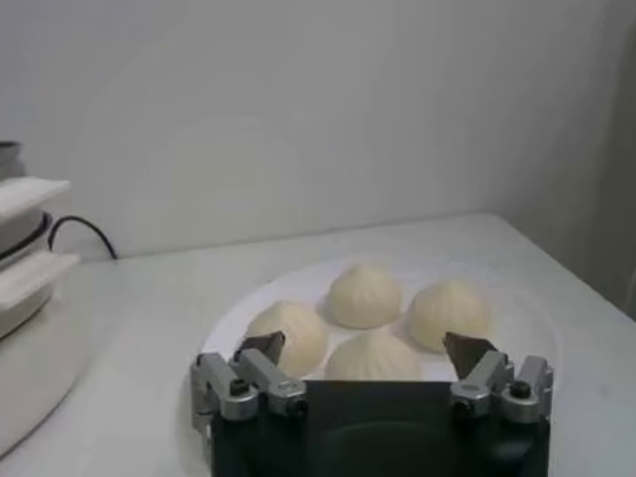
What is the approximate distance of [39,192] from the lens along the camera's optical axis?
0.34 m

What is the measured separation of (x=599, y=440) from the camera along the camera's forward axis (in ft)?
0.92

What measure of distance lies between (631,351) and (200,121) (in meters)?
0.60

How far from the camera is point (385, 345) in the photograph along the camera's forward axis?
328 mm

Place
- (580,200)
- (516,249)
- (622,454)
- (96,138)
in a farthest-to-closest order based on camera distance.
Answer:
(580,200), (96,138), (516,249), (622,454)

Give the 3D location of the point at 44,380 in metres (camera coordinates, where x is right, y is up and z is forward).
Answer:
(-0.228, -0.119, 0.370)

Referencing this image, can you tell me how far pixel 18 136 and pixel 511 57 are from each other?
0.73 m

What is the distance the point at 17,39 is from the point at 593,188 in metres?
0.90

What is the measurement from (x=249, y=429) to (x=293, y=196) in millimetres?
568

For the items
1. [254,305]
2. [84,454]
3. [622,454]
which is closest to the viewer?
[622,454]

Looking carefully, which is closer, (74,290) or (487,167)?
(74,290)

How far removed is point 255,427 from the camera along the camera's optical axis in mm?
140

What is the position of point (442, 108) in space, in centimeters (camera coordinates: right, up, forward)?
(19.1, 20.0, 65.0)

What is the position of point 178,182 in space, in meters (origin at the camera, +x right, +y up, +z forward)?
(-0.215, 0.087, 0.678)

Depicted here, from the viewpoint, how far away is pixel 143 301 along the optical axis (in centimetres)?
56.8

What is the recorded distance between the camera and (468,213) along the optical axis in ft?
2.35

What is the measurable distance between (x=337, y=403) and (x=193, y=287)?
47.1cm

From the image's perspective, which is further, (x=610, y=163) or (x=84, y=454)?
(x=610, y=163)

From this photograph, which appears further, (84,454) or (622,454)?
(84,454)

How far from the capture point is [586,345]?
1.221 ft

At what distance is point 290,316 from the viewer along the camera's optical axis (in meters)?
0.39

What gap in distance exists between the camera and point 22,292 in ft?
1.04

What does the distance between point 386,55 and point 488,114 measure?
0.19 metres
